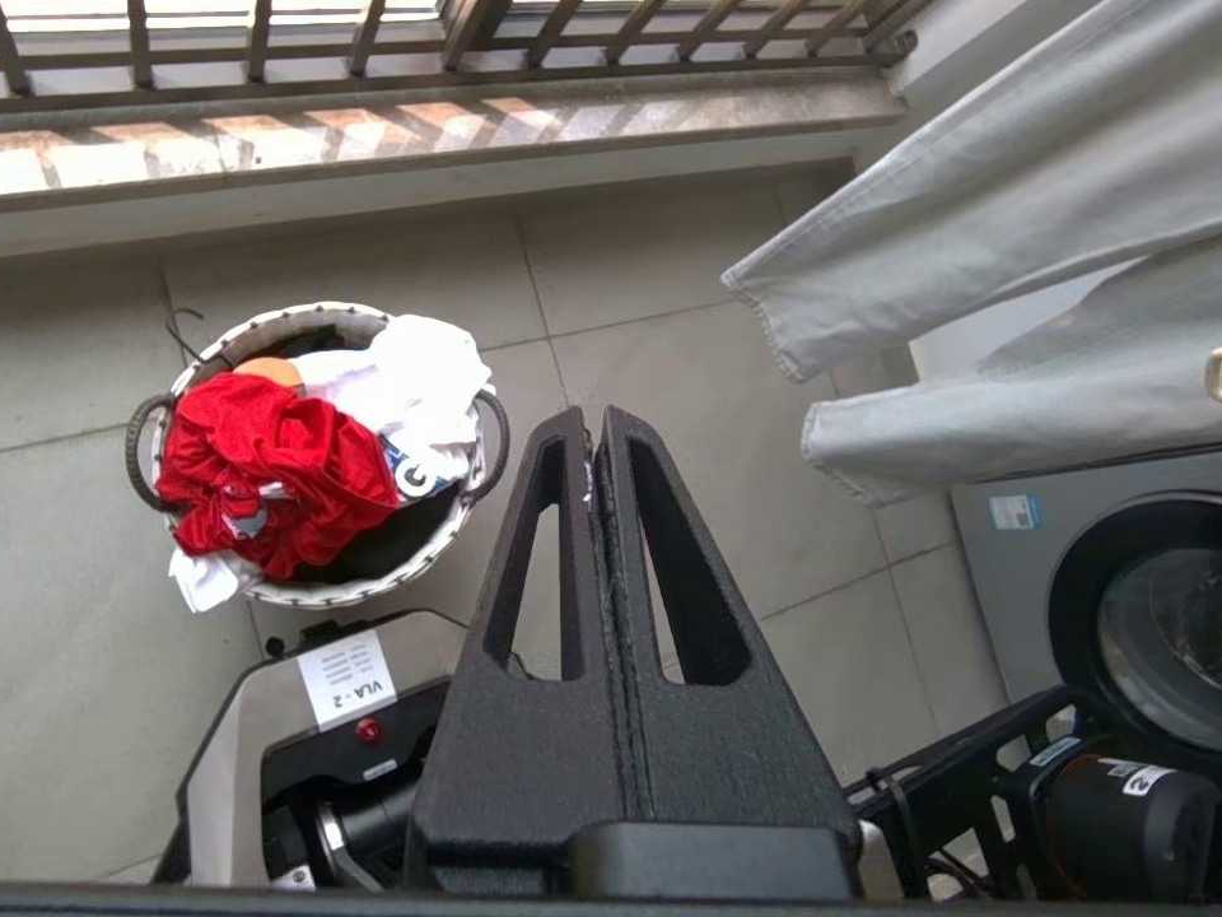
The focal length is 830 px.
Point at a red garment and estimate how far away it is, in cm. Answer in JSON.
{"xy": [253, 434], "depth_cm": 87.0}
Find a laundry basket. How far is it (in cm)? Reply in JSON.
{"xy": [349, 320], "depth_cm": 103.7}
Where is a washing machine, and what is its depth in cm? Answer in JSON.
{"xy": [1147, 558], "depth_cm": 142.6}
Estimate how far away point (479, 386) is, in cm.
103.3
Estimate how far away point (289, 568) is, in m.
0.96
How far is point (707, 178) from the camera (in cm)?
170.4
